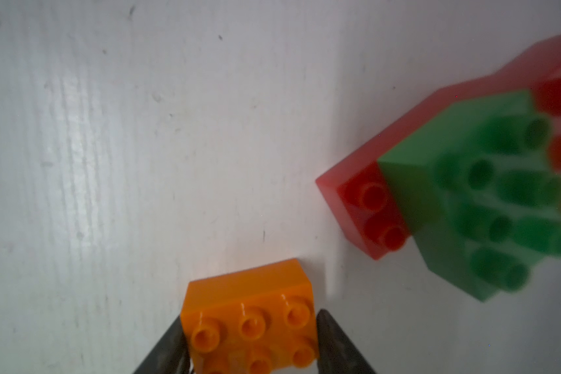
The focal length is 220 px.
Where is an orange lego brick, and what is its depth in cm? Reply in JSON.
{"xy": [247, 312], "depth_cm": 7.6}
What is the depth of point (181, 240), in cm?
9.1
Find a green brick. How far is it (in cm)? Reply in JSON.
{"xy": [477, 190], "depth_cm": 5.6}
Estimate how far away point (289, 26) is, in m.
0.081
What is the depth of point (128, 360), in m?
0.098
